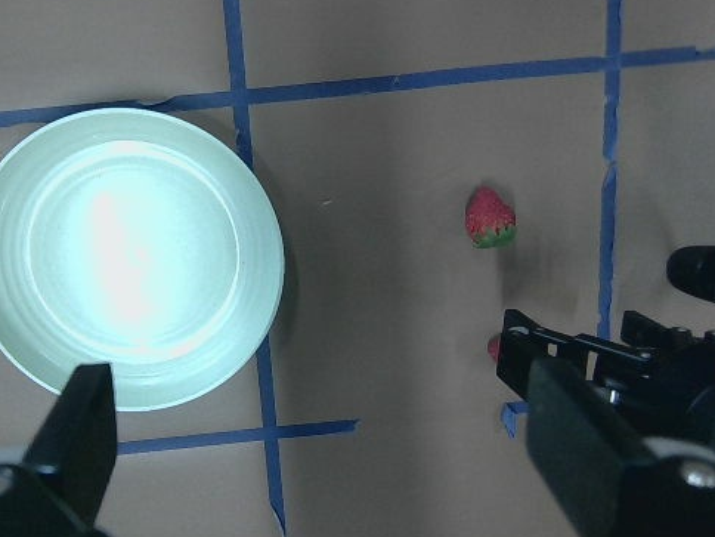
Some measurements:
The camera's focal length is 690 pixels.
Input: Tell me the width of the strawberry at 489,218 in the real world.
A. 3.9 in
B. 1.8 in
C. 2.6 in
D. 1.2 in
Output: D
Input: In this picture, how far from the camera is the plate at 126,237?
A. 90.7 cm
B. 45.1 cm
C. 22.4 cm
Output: B
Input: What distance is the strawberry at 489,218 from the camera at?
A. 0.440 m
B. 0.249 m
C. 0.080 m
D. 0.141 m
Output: A
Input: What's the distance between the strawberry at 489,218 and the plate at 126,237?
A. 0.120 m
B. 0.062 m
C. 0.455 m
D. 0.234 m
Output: D
